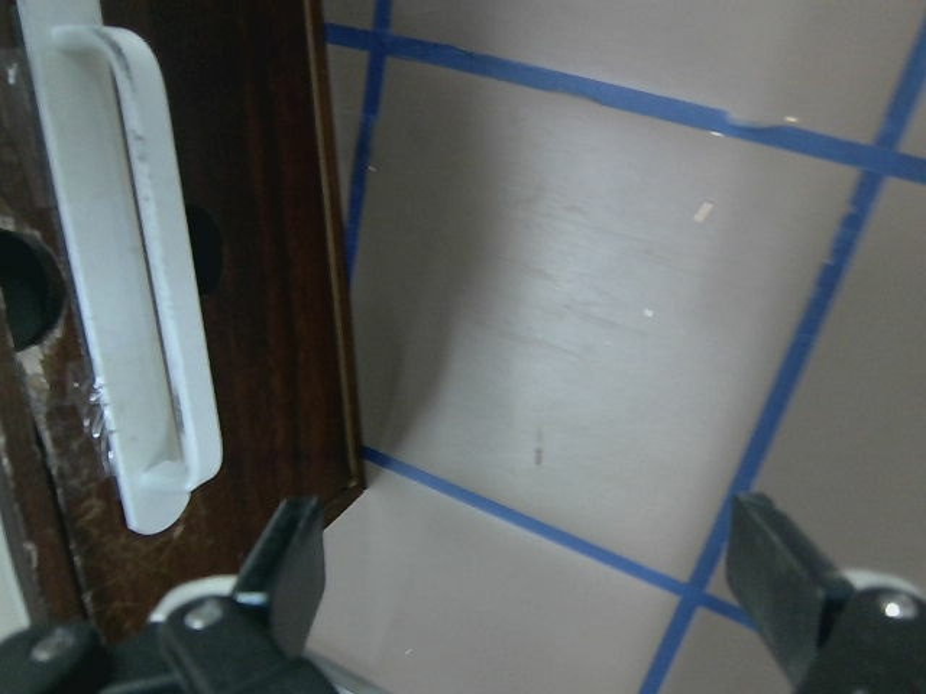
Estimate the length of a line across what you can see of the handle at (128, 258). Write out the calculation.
Actual span ~ 3.9 cm
Edges: (71, 270), (189, 247)
Span in the image = sqrt((189 - 71)**2 + (270 - 247)**2) = 120 px
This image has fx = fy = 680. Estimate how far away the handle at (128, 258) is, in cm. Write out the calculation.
Distance = focal length * actual span / span in the image = 680 * 3.9 / 120 = 22.1 cm
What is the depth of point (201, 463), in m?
0.247
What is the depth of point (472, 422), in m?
0.391
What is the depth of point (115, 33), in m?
0.207
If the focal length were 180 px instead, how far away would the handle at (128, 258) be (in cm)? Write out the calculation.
Distance = focal length * actual span / span in the image = 180 * 3.9 / 120 = 5.8 cm
